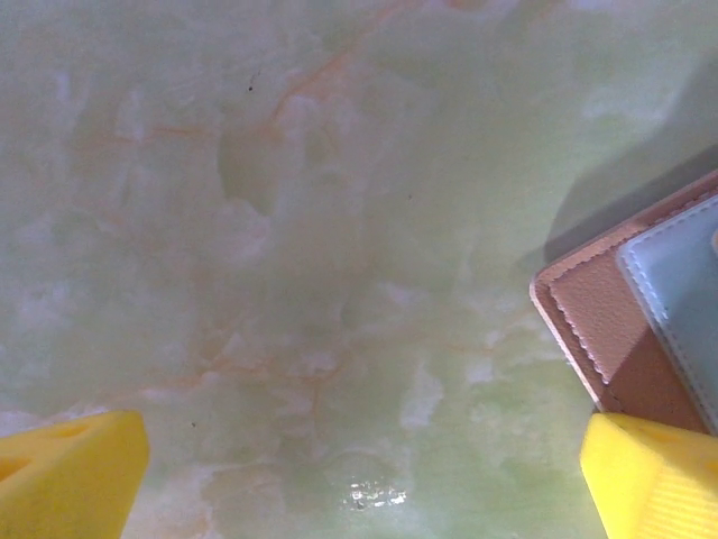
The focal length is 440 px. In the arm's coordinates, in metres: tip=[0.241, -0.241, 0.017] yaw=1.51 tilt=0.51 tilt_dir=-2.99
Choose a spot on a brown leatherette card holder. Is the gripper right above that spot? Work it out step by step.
Brown leatherette card holder: pixel (581, 297)
Going straight down, the gripper lands at: (366, 400)
Offset right in the picture ≈ 0.045 m
Offset up in the picture ≈ 0.025 m
Picture right, in the arm's axes = (cos(yaw), sin(yaw)) = (cos(1.51), sin(1.51)) = (0.061, 0.998)
Picture up, in the arm's axes = (-sin(yaw), cos(yaw)) = (-0.998, 0.061)
Move = offset right × picture right + offset up × picture up = 0.045 × (0.061, 0.998) + 0.025 × (-0.998, 0.061) = (-0.022, 0.046) m
New position = tip + move = (0.241, -0.241) + (-0.022, 0.046) = (0.219, -0.195) m
Length of the move = √((-0.022)² + 0.046²) = 0.051 m
Lined up (within 0.02 m)? 0.051 ≥ 0.02, so no
